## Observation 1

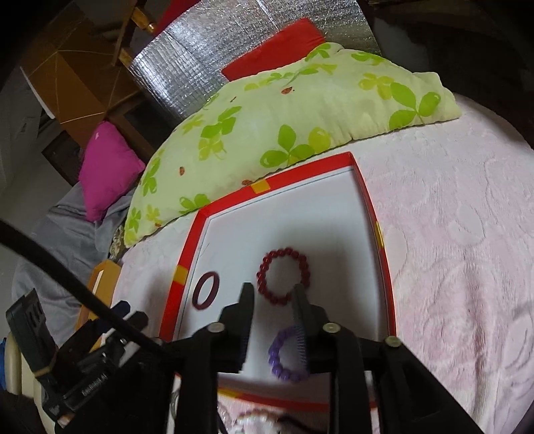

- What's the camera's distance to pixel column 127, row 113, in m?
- 0.652 m.
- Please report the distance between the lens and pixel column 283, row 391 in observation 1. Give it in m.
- 0.143 m.
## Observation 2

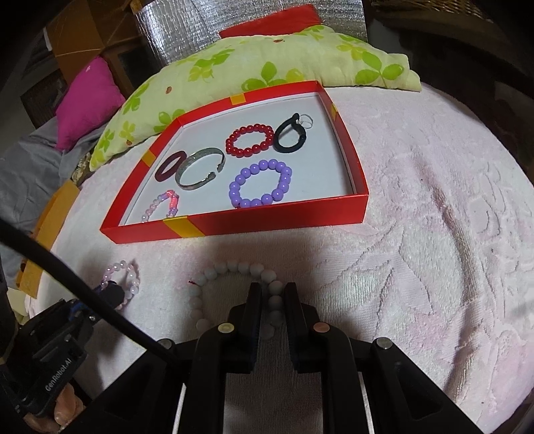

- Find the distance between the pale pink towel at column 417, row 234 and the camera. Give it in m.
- 0.124 m.
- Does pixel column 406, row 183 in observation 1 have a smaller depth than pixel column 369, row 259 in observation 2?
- Nope.
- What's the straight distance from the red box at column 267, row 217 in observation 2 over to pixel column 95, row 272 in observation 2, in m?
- 0.233 m.
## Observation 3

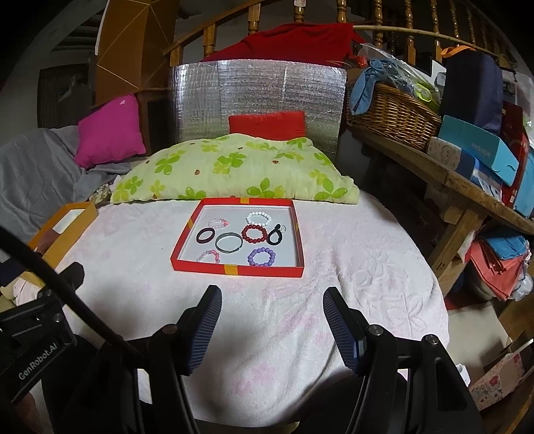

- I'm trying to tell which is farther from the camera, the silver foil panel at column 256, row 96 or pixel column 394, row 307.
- The silver foil panel at column 256, row 96.
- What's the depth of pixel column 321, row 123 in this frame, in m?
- 0.995 m.
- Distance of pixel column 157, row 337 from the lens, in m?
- 0.067 m.
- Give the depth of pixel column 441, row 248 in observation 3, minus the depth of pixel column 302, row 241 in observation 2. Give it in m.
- 0.380 m.
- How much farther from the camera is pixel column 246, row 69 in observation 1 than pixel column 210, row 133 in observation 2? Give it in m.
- 0.315 m.
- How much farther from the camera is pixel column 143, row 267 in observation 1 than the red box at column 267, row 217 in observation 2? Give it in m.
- 0.287 m.
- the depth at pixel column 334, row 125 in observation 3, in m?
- 0.985 m.
